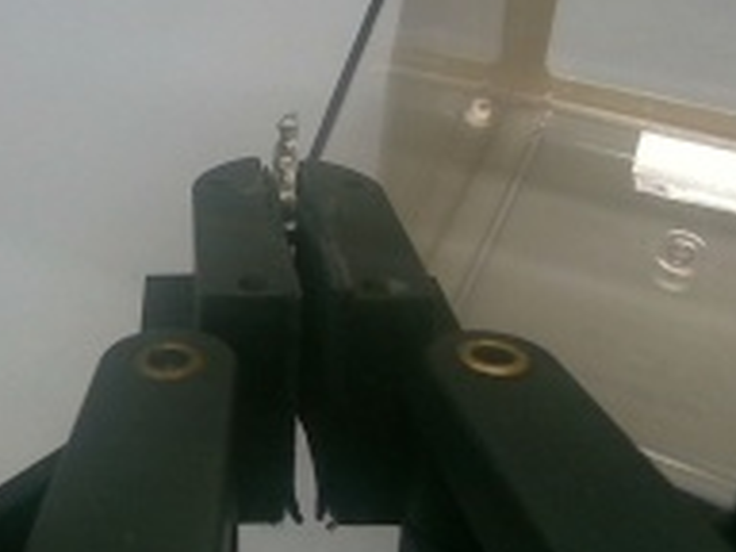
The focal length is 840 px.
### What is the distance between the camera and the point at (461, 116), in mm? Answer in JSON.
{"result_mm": 282}

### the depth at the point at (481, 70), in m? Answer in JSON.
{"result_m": 0.29}

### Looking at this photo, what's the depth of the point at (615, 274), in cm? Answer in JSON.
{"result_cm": 24}

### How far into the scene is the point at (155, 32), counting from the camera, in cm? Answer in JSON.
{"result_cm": 32}

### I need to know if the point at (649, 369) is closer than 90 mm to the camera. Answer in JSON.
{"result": false}

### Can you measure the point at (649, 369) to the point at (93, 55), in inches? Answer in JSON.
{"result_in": 9}

